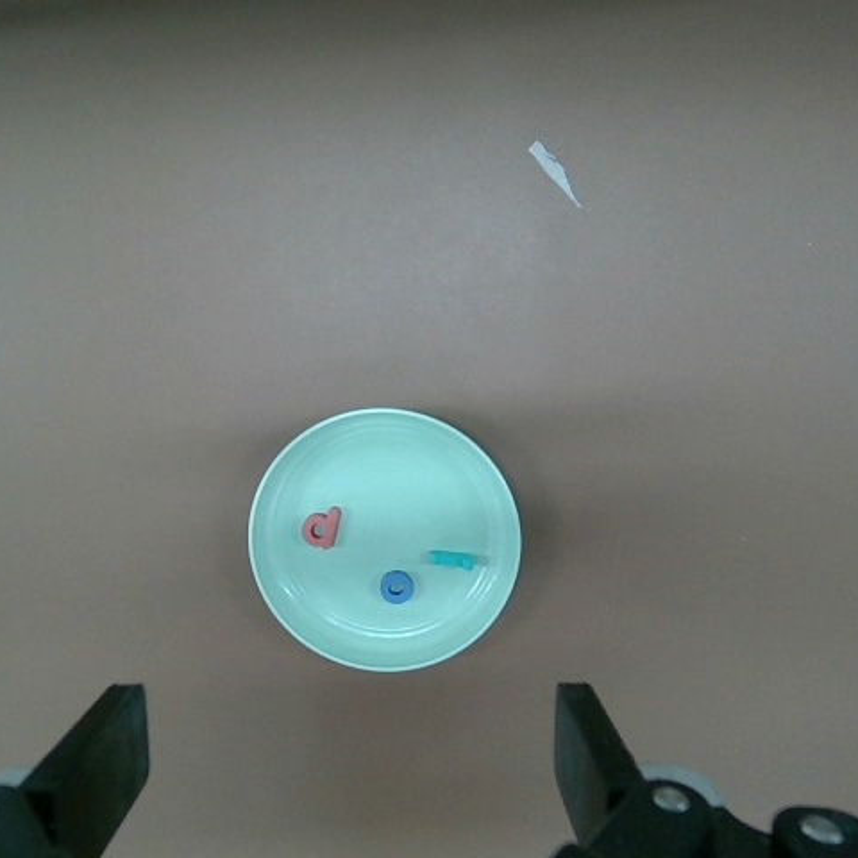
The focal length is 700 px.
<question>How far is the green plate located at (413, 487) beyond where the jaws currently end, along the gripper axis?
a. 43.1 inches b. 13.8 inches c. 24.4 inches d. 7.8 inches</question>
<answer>b</answer>
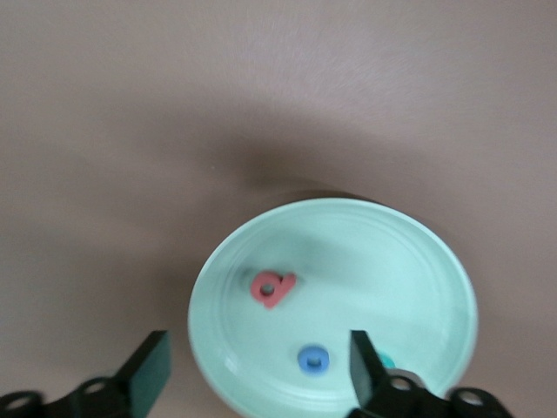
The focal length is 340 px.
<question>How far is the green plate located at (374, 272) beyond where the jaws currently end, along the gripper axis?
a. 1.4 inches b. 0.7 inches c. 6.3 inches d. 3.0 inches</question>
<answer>d</answer>
